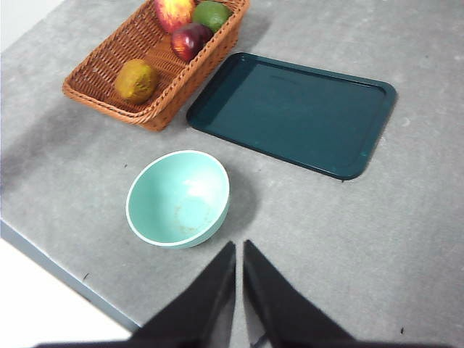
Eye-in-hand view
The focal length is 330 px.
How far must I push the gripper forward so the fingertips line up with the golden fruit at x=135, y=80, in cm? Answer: 39.4 cm.
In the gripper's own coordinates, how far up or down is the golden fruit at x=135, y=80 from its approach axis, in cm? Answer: 2.4 cm up.
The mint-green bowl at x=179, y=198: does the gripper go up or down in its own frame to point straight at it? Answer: Down.
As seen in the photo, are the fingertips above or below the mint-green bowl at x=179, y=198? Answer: Below.
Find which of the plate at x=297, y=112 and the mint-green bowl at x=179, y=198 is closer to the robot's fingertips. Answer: The mint-green bowl.
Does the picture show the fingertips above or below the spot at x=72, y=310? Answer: Above.
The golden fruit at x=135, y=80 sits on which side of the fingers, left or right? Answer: Left.
